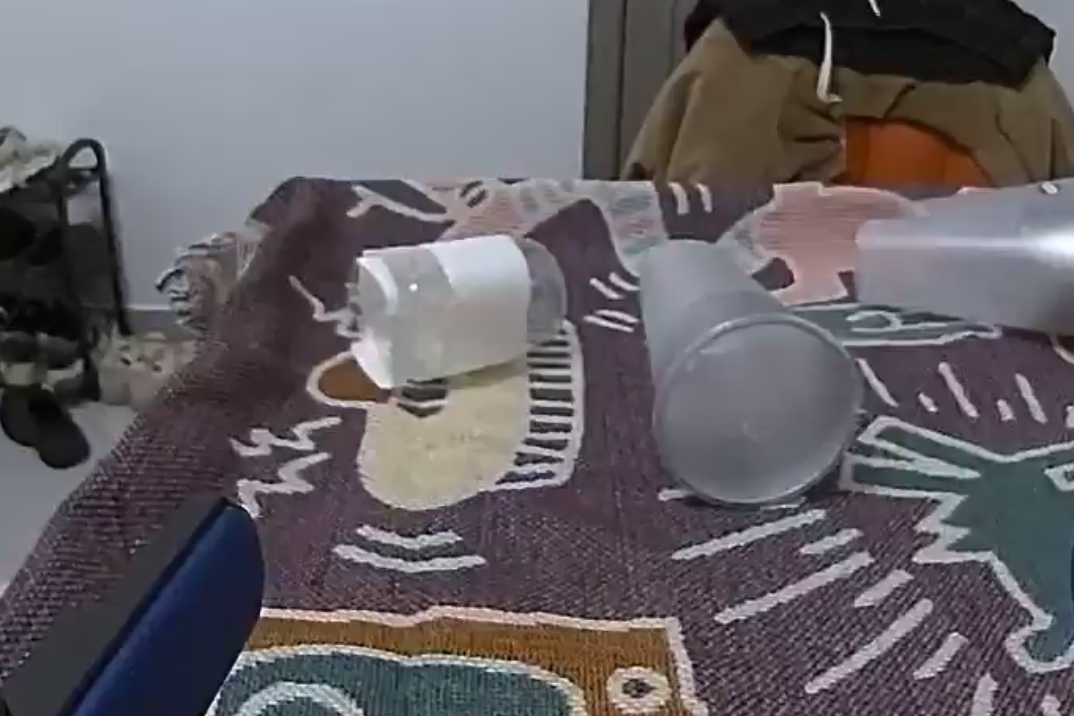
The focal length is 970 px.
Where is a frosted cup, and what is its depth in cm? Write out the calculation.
Location: (753, 391)
Edges: (653, 379), (849, 359)
Apparent size = √((849 - 653)² + (379 - 359)²) = 197 px
Actual size ≈ 8.2 cm
Depth = focal length × actual size / apparent size = 970 × 8.2 / 197 = 40.4 cm
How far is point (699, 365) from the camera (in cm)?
38.5
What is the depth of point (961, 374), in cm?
53.2
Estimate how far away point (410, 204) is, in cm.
67.0
